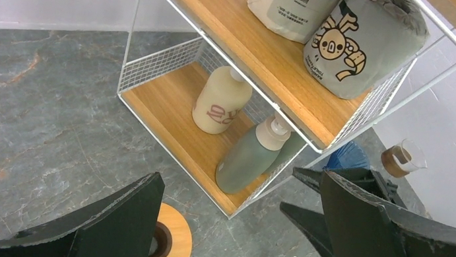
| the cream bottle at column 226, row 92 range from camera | 460 millimetres. |
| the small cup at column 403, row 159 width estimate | 70 millimetres. |
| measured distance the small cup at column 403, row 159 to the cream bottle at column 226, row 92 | 444 millimetres. |
